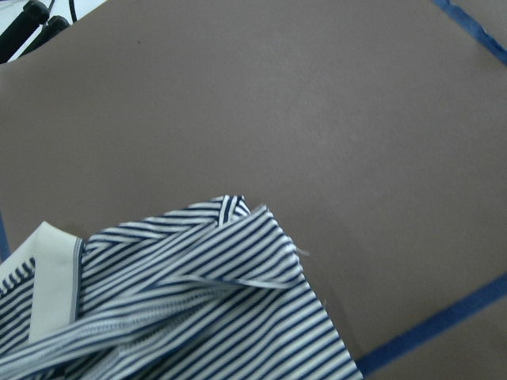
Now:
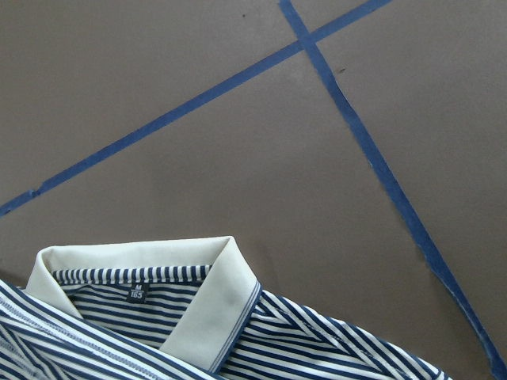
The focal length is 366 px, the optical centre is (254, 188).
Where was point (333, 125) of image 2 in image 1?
out of view
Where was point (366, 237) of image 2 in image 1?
out of view
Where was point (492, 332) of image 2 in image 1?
out of view
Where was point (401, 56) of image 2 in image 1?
out of view
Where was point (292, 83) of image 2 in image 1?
out of view
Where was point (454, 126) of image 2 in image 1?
out of view
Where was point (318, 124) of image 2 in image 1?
out of view
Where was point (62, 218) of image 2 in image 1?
out of view
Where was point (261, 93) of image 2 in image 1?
out of view
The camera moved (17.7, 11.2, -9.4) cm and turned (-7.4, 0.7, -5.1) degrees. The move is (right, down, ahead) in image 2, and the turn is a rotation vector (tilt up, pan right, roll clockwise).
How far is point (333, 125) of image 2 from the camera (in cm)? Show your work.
In image 1: out of view, so can't triangulate
Depth by eye ≈ 27.2 cm
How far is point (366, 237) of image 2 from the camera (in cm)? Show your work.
In image 1: out of view, so can't triangulate
Depth by eye ≈ 24.9 cm
